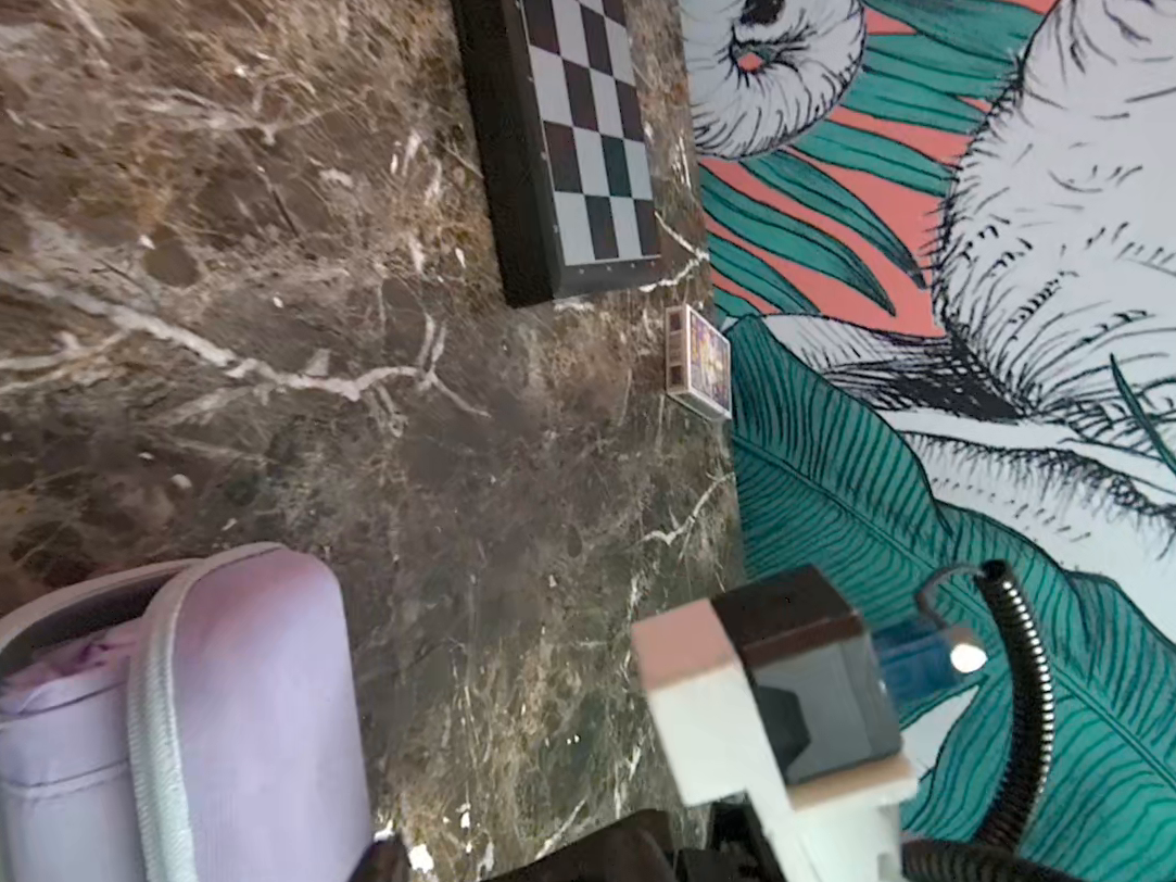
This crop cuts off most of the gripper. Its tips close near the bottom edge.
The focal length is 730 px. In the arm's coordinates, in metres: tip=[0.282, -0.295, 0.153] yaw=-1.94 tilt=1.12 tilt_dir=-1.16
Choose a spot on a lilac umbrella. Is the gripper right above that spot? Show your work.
Lilac umbrella: at (58, 813)
Going straight down, the gripper lands at: (101, 778)
Gap right in the picture ≈ -0.005 m
Gap up in the picture ≈ -0.006 m
Picture right, in the arm's axes = (cos(yaw), sin(yaw)) = (cos(-1.94), sin(-1.94)) = (-0.361, -0.933)
Picture up, in the arm's axes = (-sin(yaw), cos(yaw)) = (0.933, -0.361)
Move = gap right × picture right + gap up × picture up = -0.005 × (-0.361, -0.933) + (-0.006) × (0.933, -0.361) = (-0.004, 0.007) m
Goal = tip + move = (0.282, -0.295) + (-0.004, 0.007) = (0.278, -0.288) m
Length of the move = √((-0.004)² + 0.007²) = 0.008 m
Lined up (within 0.02 m)? 0.008 < 0.02, so yes
